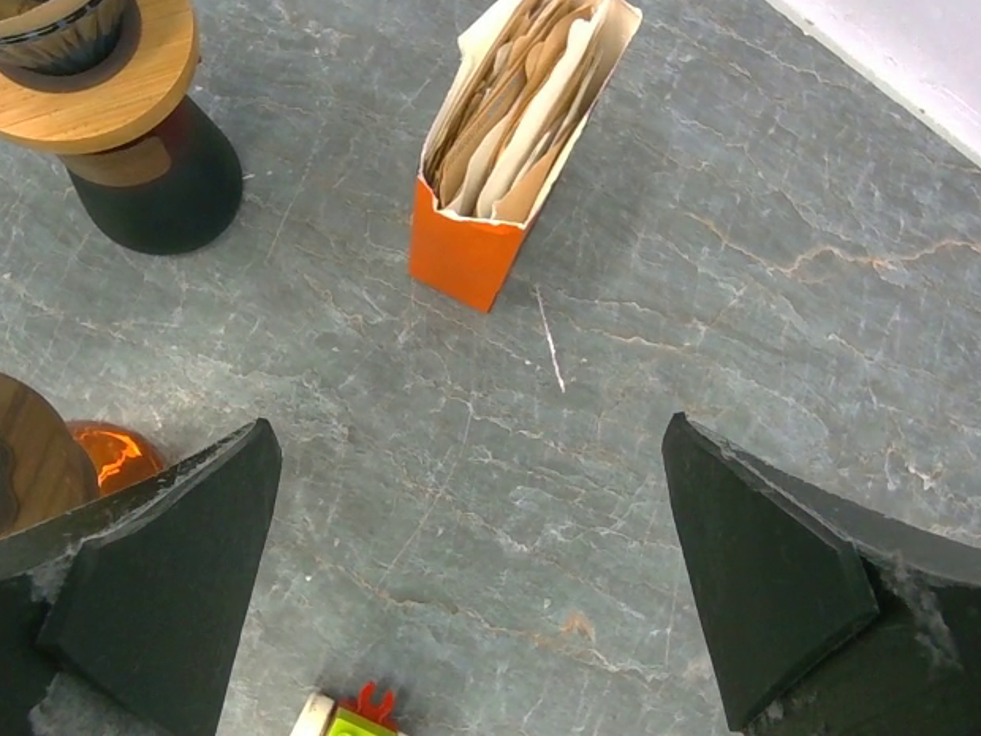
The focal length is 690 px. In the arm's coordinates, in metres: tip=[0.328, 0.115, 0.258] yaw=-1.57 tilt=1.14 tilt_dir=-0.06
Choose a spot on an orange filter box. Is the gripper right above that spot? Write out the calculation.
Orange filter box: pixel (464, 249)
Where the gripper would land: (414, 495)
Error right in the image ≈ 0.017 m
Error up in the image ≈ 0.112 m
Image right, in the arm's axes = (cos(yaw), sin(yaw)) = (cos(-1.57), sin(-1.57)) = (0.001, -1.000)
Image up, in the arm's axes = (-sin(yaw), cos(yaw)) = (1.000, 0.001)
Move = error right * image right + error up * image up = 0.017 * (0.001, -1.000) + 0.112 * (1.000, 0.001) = (0.112, -0.017) m
New position = tip + move = (0.328, 0.115) + (0.112, -0.017) = (0.440, 0.098) m
Distance to move = sqrt(0.112^2 + (-0.017)^2) = 0.113 m
Lined up (within 0.02 m)? 0.113 >= 0.02, so no
